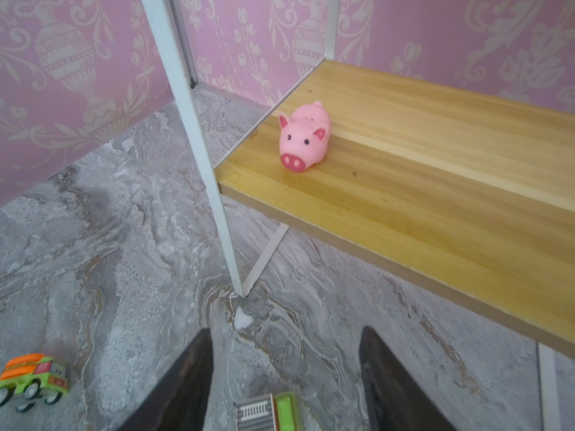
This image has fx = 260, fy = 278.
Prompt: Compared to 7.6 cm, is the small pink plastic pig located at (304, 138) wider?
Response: No.

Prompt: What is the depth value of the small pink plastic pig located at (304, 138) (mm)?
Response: 158 mm.

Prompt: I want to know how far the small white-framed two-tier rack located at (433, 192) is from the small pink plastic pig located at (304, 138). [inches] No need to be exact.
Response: 3 in.

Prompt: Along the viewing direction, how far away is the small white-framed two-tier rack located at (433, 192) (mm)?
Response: 159 mm.

